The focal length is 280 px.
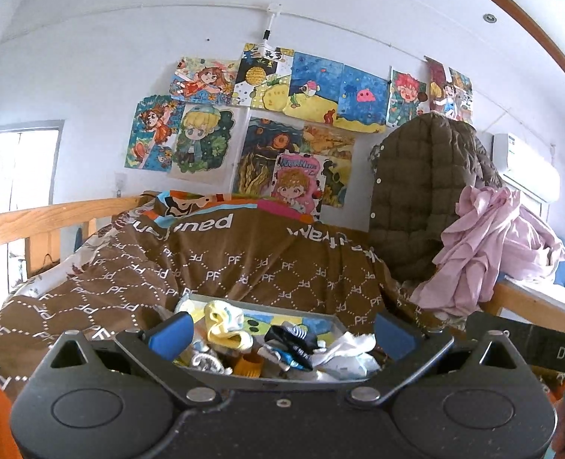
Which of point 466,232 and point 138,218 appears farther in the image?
point 138,218

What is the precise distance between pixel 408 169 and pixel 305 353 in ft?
2.660

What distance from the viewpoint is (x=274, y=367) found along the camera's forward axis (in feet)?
1.252

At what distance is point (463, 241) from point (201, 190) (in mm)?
1066

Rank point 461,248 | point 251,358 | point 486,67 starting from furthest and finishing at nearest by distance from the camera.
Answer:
point 486,67 > point 461,248 > point 251,358

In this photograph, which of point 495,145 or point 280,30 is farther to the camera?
point 495,145

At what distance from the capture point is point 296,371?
14.65 inches

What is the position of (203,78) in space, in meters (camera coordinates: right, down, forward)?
(-0.376, -0.731, 1.169)

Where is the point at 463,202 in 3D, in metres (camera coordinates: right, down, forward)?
(0.545, -0.091, 0.718)

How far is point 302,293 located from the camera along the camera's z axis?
70.7 centimetres

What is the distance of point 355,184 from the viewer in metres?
1.320

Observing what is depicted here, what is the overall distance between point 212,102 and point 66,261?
0.977 metres

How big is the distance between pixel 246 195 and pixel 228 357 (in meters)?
0.920

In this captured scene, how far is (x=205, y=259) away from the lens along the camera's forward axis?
27.49 inches

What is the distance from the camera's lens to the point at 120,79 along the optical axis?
1.119m

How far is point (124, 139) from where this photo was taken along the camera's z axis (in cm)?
116.7

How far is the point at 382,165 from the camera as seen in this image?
1045 millimetres

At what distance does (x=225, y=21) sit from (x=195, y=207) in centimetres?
100.7

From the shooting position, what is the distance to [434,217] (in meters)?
0.828

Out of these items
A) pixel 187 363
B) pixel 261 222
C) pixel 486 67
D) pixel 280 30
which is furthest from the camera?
pixel 486 67

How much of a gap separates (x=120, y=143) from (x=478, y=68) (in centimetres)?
221.6

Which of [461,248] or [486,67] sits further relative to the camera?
[486,67]

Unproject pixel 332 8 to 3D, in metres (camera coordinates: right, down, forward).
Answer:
(0.273, -1.239, 1.176)
